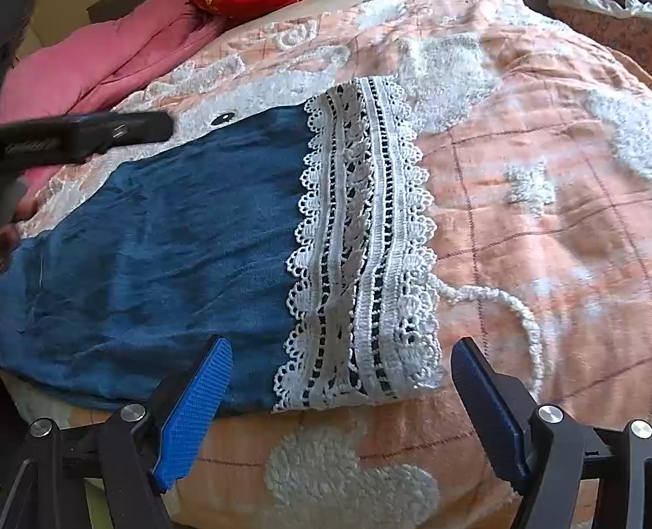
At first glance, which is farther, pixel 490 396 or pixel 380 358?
pixel 380 358

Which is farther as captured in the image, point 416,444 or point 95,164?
point 95,164

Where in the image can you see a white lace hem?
(368, 242)

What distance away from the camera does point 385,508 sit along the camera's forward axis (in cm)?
12.0

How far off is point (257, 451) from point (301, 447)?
0.02 m

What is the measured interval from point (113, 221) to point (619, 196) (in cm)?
35.6

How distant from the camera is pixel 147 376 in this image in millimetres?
166

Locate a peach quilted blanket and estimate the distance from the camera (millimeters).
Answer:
(574,231), 133 millimeters

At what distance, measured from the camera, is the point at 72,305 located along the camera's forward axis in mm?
228

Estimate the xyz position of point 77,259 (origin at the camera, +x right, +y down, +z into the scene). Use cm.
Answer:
(-22.2, -0.2, 25.6)

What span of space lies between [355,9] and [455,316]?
56.3 centimetres

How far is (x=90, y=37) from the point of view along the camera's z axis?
0.61 m

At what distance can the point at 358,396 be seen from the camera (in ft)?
0.36

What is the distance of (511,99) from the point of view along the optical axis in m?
0.20

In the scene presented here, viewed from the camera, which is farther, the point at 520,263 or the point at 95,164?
the point at 95,164

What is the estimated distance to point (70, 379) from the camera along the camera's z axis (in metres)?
0.19

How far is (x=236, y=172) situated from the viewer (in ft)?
0.75

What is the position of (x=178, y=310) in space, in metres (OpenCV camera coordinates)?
(-0.081, 0.025, 0.180)

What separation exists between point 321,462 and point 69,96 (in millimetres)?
869
